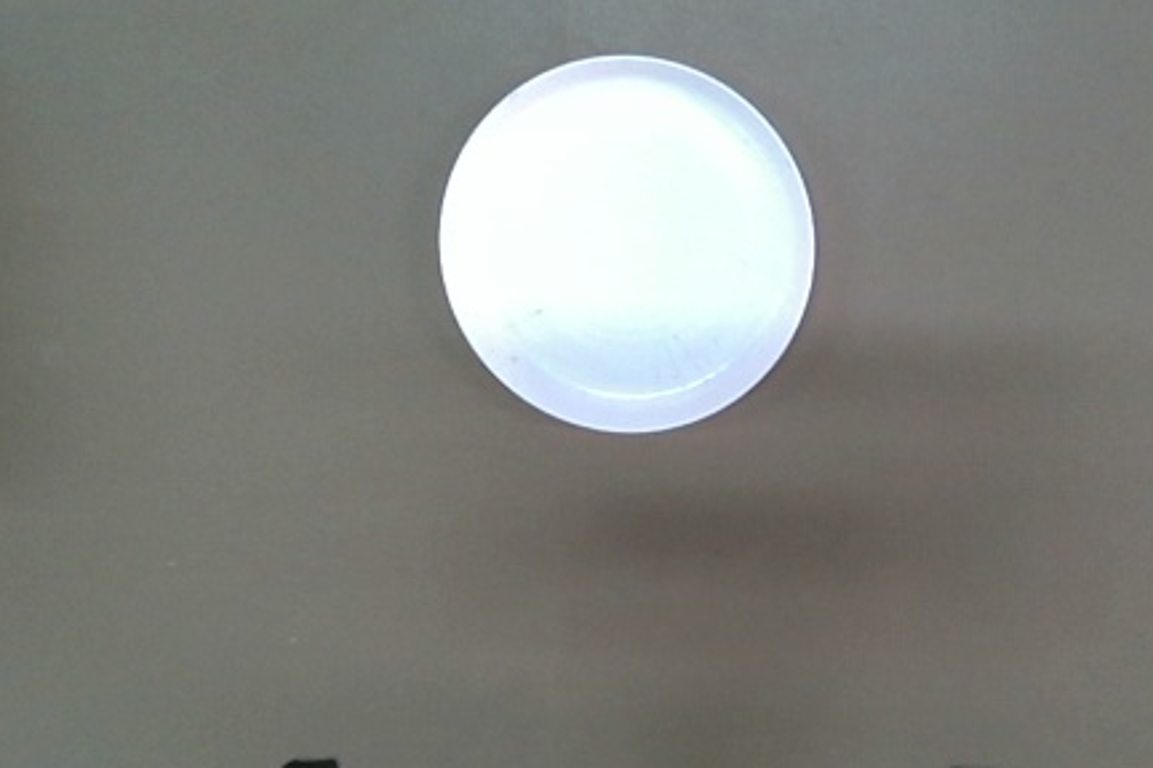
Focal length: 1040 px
narrower than 5.2 inches, the white plate @ (628, 238)?
No
How far off is the white plate @ (628, 238) from whoever took this picture (inches)?
I'd estimate 20 inches.
